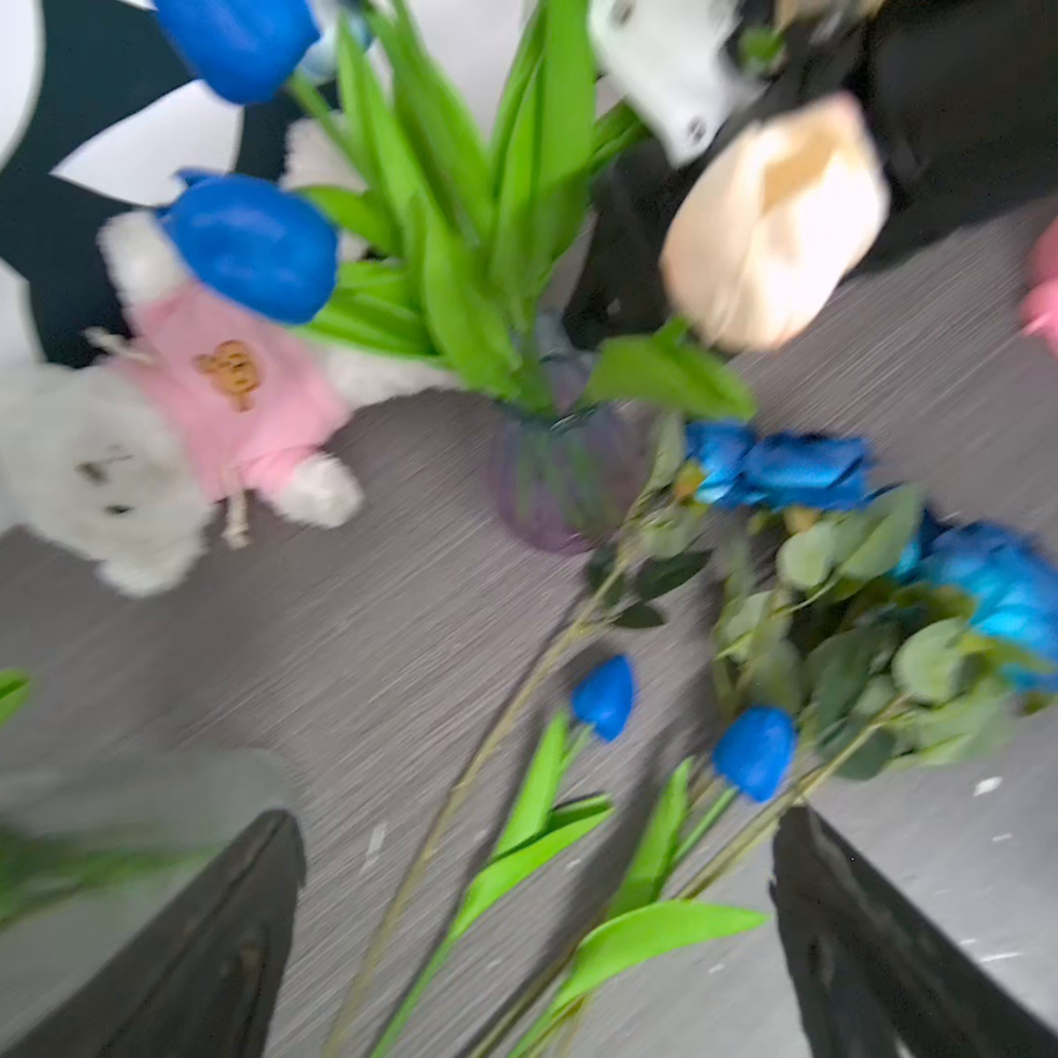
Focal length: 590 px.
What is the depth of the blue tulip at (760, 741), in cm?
27.5
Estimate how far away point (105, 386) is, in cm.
35.4
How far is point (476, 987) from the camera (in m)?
0.310
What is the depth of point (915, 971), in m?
0.061
